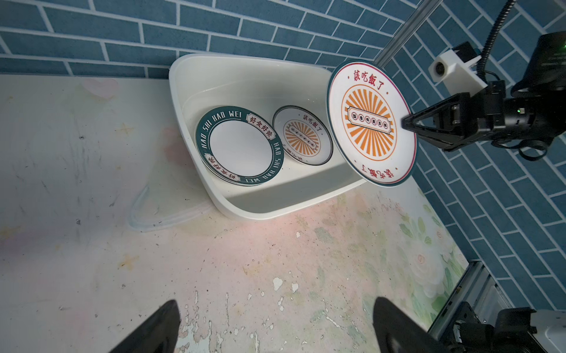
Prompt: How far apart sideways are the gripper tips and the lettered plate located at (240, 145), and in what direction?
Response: Left 3.0 inches.

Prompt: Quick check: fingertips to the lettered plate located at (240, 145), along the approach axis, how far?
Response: 13.5 inches.

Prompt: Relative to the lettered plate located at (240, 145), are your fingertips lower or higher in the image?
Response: Lower.

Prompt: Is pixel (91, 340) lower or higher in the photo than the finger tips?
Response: Lower.

